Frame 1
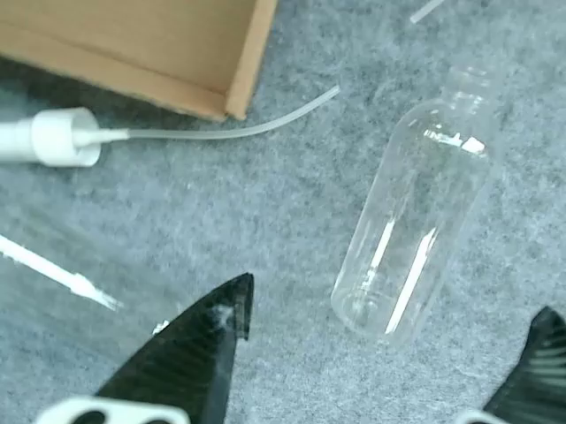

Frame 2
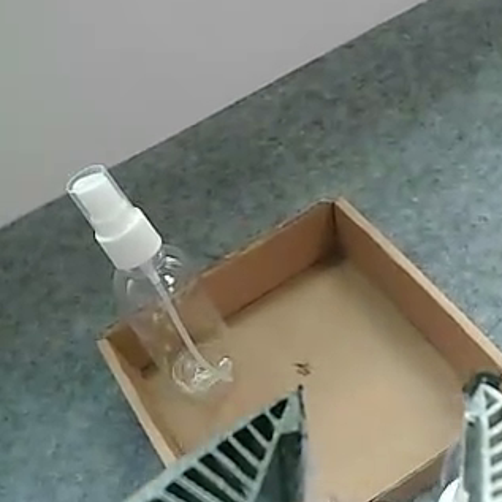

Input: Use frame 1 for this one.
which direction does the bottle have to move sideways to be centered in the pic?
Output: left
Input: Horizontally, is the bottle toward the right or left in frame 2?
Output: left
